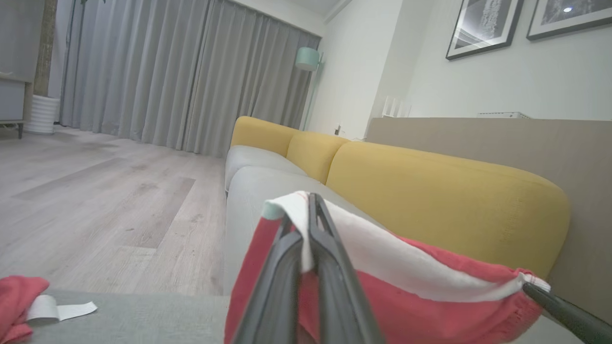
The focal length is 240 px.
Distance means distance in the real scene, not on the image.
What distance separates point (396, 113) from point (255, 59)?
94.45 inches

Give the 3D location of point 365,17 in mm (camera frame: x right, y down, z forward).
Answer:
(589, -1521, 2368)

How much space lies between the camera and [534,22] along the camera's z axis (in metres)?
1.147

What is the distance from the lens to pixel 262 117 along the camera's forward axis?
11.856ft

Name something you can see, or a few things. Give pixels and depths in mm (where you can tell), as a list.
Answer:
- garment (431,289)
- wooden floor (90,191): 1333 mm

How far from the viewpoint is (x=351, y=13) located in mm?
2760

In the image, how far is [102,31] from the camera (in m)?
2.817

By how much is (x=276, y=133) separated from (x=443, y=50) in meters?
1.743

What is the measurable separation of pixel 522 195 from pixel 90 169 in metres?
2.401

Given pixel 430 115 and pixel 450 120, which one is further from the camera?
pixel 430 115

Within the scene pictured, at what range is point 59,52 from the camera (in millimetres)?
2649

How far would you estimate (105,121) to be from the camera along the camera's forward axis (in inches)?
118.54

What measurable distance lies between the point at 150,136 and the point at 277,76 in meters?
1.965

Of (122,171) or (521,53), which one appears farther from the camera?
(122,171)

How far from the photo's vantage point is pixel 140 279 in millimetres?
792

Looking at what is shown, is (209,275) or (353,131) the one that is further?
(353,131)

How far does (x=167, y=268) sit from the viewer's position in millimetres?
889

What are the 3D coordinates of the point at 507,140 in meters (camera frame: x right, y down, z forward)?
(0.802, -0.126, 0.925)
